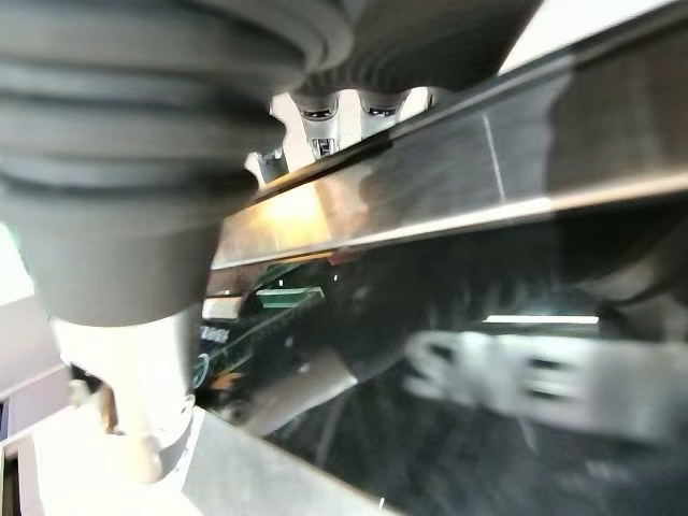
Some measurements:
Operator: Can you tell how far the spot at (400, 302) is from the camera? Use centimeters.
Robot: 8.6 centimeters
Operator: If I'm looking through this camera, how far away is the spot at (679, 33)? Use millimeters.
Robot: 58 millimeters
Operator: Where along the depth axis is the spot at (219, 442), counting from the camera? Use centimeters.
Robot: 10.9 centimeters
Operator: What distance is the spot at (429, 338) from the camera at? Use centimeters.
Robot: 7.7 centimeters
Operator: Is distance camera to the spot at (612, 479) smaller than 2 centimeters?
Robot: no
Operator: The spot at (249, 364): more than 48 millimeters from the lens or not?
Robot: yes
